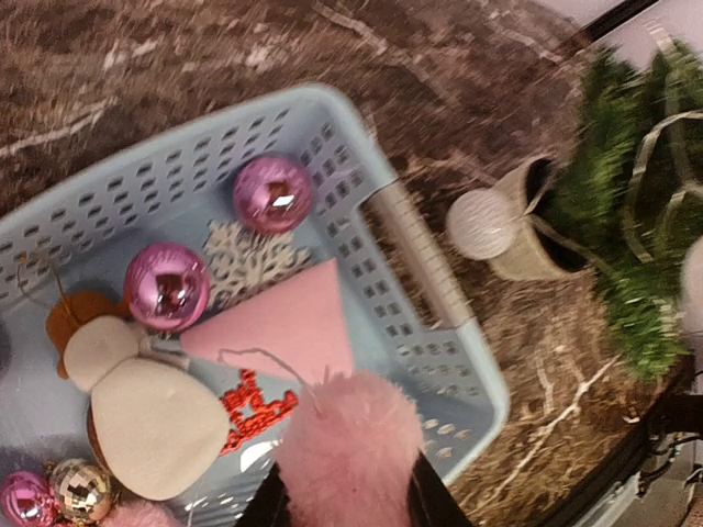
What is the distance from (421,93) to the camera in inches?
12.49

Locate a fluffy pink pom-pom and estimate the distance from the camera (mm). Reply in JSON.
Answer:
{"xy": [350, 438], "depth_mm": 78}

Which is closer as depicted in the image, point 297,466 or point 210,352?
point 297,466

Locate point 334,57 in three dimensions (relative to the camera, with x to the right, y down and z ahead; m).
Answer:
(-0.006, -0.176, 0.287)

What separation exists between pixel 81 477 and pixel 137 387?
6.4 cm

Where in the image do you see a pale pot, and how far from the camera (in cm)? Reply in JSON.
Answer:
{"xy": [526, 244], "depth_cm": 24.8}

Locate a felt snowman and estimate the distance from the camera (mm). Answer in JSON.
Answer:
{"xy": [143, 408], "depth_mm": 172}

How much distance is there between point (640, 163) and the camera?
0.145 metres

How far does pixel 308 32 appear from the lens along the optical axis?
283 mm

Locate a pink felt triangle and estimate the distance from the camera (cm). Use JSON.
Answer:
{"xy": [288, 323], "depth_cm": 22.1}

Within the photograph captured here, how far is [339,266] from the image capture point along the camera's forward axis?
9.40 inches

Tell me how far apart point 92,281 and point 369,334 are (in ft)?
0.582

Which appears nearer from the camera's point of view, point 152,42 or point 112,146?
point 112,146

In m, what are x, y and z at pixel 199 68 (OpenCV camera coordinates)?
(-0.106, -0.145, 0.240)

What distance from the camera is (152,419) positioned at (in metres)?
0.172

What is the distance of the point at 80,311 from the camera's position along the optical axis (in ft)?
0.576

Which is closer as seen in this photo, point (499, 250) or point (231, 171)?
point (231, 171)

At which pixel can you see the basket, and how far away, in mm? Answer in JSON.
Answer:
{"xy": [439, 288], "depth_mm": 181}

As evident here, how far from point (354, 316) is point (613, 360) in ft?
1.196

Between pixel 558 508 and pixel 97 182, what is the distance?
481 mm

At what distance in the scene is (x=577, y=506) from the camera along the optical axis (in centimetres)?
31.3

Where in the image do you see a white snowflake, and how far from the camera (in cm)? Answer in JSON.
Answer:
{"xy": [254, 259], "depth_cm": 22.6}

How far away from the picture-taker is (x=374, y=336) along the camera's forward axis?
24.5 cm
